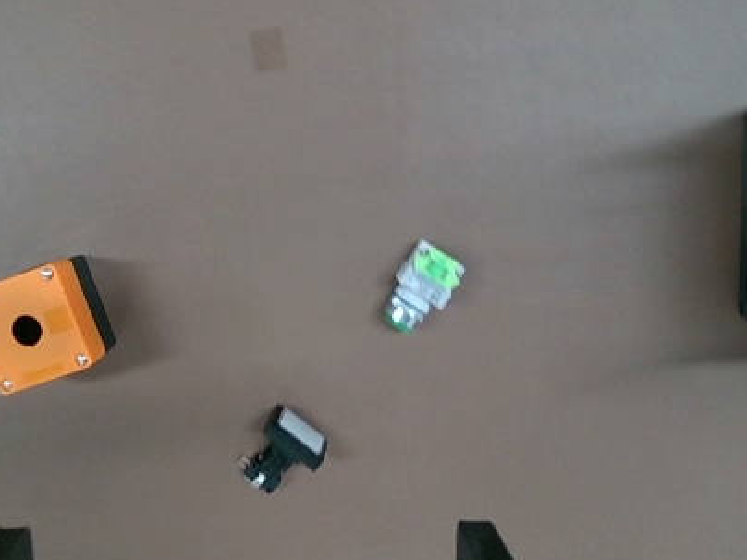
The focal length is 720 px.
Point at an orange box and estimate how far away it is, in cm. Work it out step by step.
Pixel: (39, 322)
Edges: (22, 272), (58, 375)
Size in the image = sqrt((58 - 22)**2 + (375 - 272)**2) = 109 px
Actual size ~ 7.5 cm
Depth = focal length * actual size / size in the image = 720 * 7.5 / 109 = 49.5 cm
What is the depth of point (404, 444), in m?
0.562
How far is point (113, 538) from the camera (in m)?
0.582
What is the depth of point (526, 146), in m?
0.527
